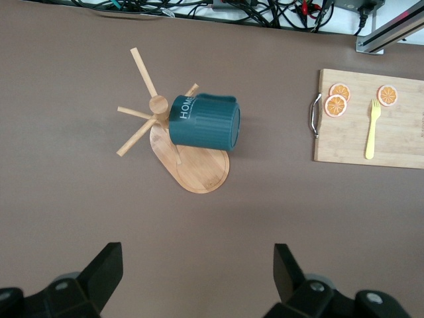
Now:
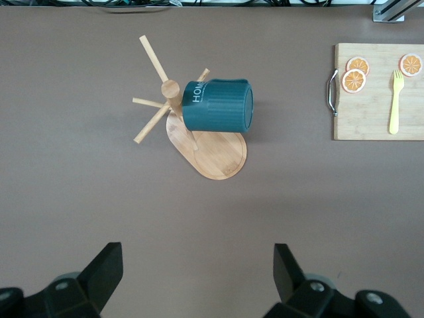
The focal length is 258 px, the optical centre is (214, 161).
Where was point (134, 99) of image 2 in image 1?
[119, 108]
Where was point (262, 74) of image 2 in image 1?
[249, 91]
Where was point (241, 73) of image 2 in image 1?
[229, 89]
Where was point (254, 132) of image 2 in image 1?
[238, 148]
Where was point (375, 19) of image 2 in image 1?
[357, 49]
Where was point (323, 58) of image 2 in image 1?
[308, 81]
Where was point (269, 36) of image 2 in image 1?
[259, 55]
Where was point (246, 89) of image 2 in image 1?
[234, 109]
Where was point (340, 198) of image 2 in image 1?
[317, 218]
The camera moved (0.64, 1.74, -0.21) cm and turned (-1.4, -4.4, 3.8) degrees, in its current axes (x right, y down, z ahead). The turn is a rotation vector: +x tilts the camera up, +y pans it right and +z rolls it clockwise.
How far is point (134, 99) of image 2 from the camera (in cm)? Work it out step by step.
Same point in image 1: (119, 108)
Lens distortion: small
With the camera's turn undone = (119, 108) rotated by (1.4, 4.4, -3.8) degrees = (137, 108)
Parallax in y = 108 - 99 = 9 px, too small to triangulate
Estimated depth ≈ 47.2 cm
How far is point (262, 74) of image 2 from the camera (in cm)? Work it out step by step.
Same point in image 1: (249, 91)
Lens distortion: small
With the camera's turn undone = (249, 91) rotated by (1.4, 4.4, -3.8) degrees = (265, 80)
Parallax in y = 80 - 74 = 6 px, too small to triangulate
Estimated depth ≈ 63.5 cm
